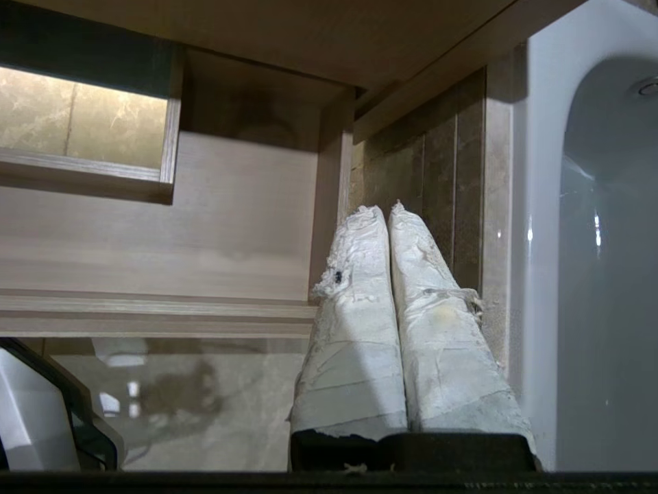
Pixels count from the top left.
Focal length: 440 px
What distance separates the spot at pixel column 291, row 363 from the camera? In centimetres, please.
93.0 cm
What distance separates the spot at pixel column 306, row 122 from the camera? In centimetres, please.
72.3 cm
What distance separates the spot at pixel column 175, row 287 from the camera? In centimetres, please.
63.2 cm
